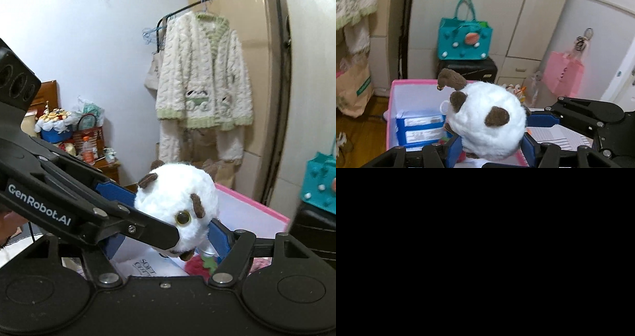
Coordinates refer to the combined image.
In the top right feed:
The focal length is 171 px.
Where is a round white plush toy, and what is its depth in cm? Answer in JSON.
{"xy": [490, 120], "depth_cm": 13.1}
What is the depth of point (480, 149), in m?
0.137
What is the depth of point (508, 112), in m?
0.136
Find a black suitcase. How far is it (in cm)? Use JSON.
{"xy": [470, 70], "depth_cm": 96.1}
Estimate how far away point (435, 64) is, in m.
1.108
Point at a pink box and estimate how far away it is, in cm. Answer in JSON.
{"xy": [413, 86], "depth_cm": 34.3}
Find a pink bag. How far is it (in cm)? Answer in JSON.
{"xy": [565, 75], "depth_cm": 103.7}
